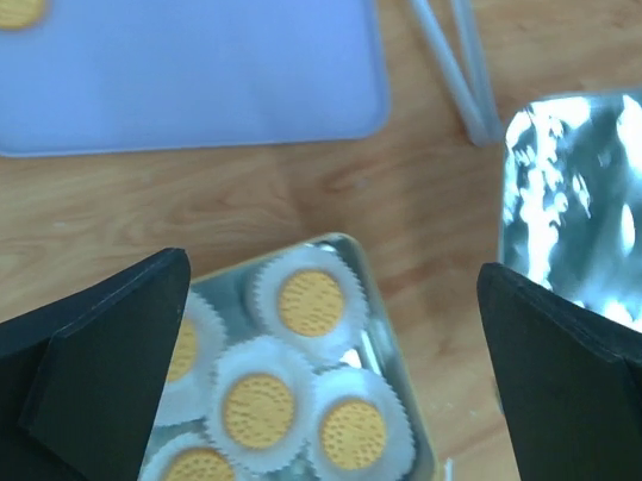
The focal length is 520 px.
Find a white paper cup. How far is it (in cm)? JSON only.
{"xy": [347, 385], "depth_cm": 37.2}
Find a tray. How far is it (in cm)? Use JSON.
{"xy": [203, 45], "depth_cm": 39.7}
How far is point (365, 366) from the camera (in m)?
0.377
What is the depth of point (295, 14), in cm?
42.5
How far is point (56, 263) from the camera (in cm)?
34.4
